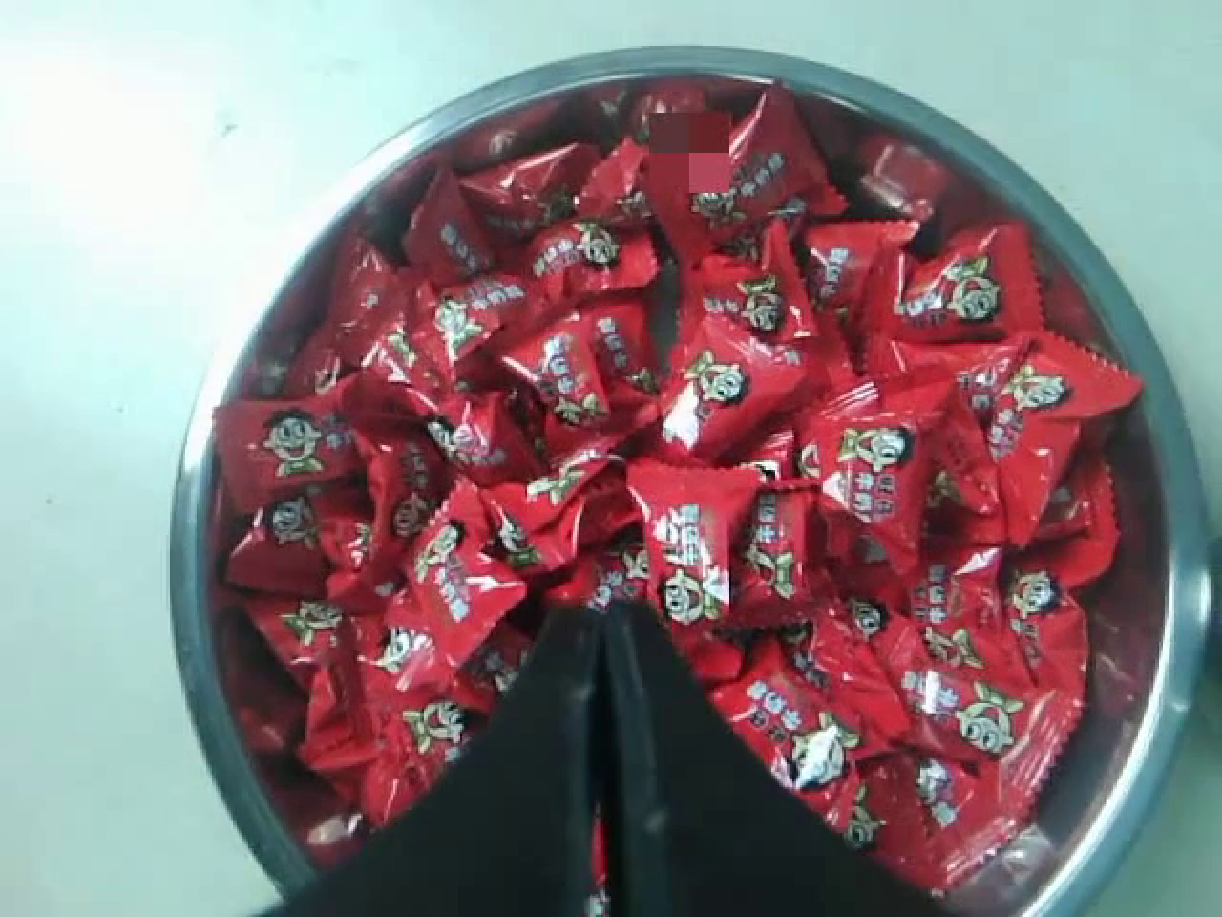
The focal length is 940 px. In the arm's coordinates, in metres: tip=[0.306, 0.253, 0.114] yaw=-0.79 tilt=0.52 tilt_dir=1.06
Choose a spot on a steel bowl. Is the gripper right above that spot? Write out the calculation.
Steel bowl: pixel (1152, 606)
Spot straight below the gripper: (670, 608)
Offset right in the picture ≈ 0.107 m
Offset up in the picture ≈ 0.005 m
Picture right, in the arm's axes = (cos(yaw), sin(yaw)) = (cos(-0.79), sin(-0.79)) = (0.704, -0.710)
Picture up, in the arm's axes = (-sin(yaw), cos(yaw)) = (0.710, 0.704)
Move = offset right × picture right + offset up × picture up = 0.107 × (0.704, -0.710) + 0.005 × (0.710, 0.704) = (0.079, -0.072) m
Target = tip + move = (0.306, 0.253) + (0.079, -0.072) = (0.385, 0.181) m
Length of the move = √(0.079² + (-0.072)²) = 0.107 m
Lined up (within 0.02 m)? 0.107 ≥ 0.02, so no
